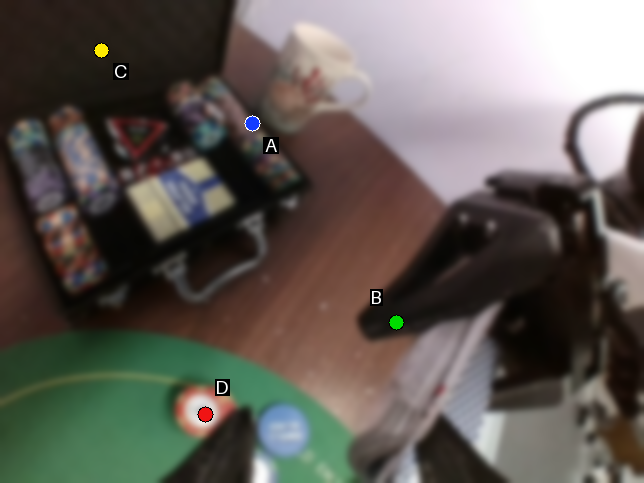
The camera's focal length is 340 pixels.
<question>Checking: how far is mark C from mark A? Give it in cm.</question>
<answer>About 19.5 cm</answer>
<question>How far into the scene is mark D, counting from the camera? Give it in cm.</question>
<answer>About 22.5 cm</answer>
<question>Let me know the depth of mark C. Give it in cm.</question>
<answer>About 25.1 cm</answer>
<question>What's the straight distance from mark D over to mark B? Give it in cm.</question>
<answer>About 18.8 cm</answer>
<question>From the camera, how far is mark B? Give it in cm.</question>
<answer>About 11.7 cm</answer>
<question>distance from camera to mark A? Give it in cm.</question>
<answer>About 36.8 cm</answer>
